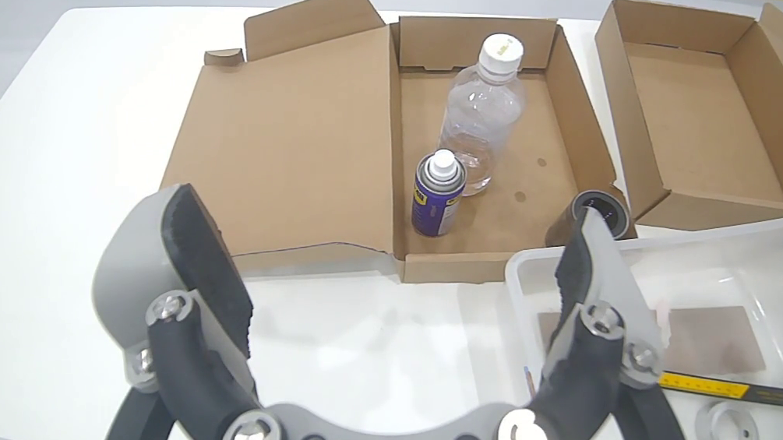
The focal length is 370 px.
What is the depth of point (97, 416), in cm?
31.1
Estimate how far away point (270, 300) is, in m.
0.363
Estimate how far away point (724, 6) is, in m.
1.978
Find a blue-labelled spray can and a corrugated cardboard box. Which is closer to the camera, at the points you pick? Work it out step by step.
Blue-labelled spray can: at (440, 177), depth: about 31.3 cm
Corrugated cardboard box: at (301, 146), depth: about 40.8 cm
Depths: 31.3 < 40.8
Closer: blue-labelled spray can
